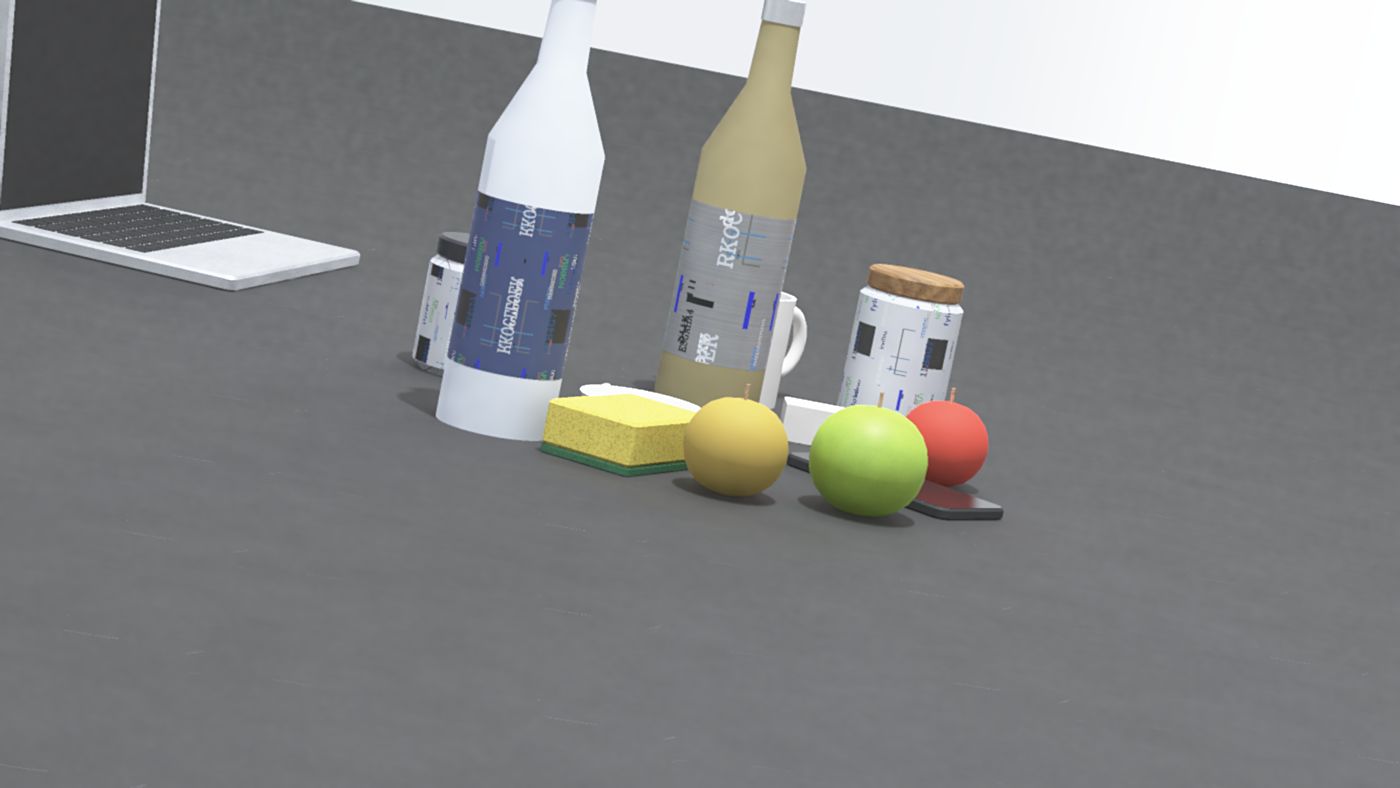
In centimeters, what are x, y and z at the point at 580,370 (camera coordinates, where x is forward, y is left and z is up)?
(247.5, 8.9, 1.7)

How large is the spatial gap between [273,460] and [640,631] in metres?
0.336

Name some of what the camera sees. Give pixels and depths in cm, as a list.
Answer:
- bottle [739,230]: 233.9 cm
- laptop [101,154]: 273.5 cm

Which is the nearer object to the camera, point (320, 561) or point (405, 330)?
point (320, 561)

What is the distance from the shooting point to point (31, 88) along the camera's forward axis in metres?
2.584

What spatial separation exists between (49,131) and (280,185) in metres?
0.650

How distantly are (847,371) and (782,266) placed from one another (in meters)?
0.098

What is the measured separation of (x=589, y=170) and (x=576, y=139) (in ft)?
0.073

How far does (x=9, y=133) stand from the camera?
255.4 centimetres

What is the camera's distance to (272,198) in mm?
3151

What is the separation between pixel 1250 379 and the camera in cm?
326.7

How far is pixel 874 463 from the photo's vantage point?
207.1 centimetres

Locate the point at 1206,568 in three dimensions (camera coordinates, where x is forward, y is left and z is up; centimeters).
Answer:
(216.7, -33.0, -11.4)

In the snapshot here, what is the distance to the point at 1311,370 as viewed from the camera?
3.455m

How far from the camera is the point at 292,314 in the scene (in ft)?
8.095

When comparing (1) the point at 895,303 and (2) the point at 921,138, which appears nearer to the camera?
(1) the point at 895,303

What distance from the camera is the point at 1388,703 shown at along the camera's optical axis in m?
1.856
